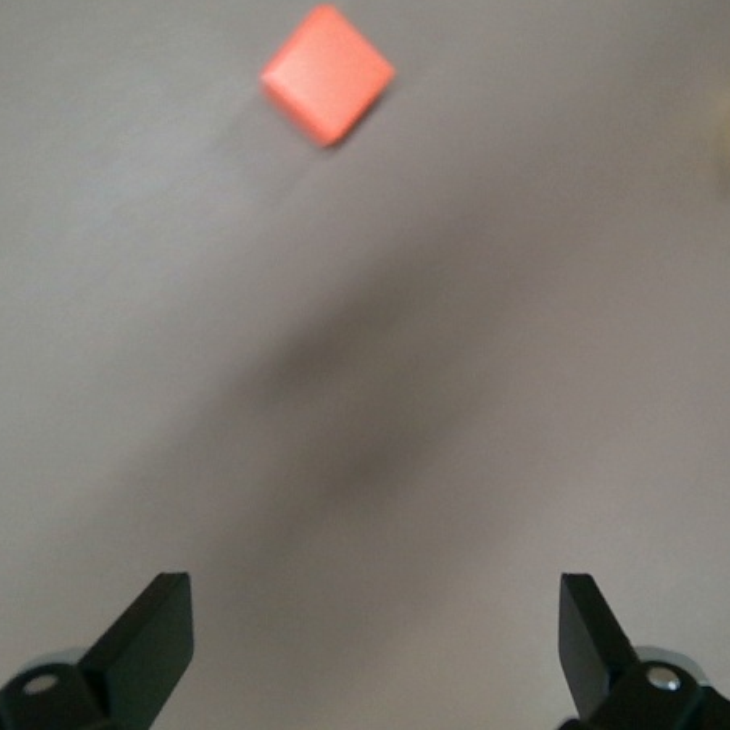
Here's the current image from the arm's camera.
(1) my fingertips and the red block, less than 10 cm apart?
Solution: no
